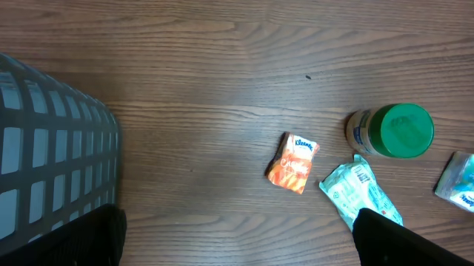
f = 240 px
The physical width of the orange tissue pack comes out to 5.1 cm.
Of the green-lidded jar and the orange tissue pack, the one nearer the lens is the green-lidded jar.
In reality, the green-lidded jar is 6.1 cm wide.
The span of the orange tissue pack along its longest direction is 7.3 cm.
